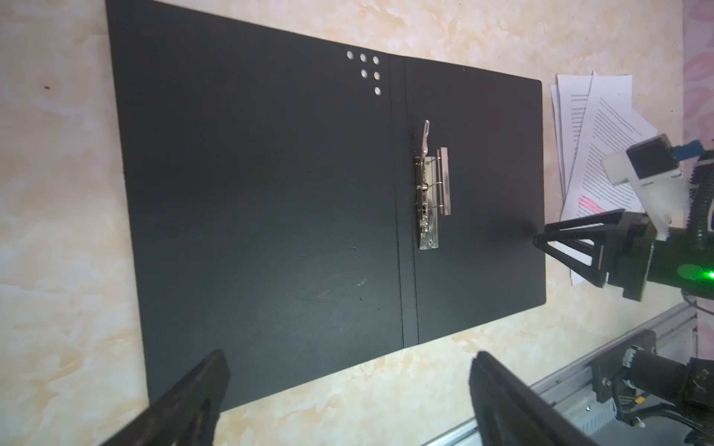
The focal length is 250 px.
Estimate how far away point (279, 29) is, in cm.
22.8
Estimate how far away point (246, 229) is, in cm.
22.2
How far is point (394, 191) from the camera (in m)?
0.275
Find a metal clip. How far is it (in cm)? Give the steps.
Position in the image: (432, 166)
Endpoints: (416, 185), (448, 183)
Span in pixels = sqrt((448 - 416)^2 + (185 - 183)^2) = 32 px
Actual span: about 3.4 cm
Depth = focal length * actual span / span in pixels = 250 * 3.4 / 32 = 26.6 cm
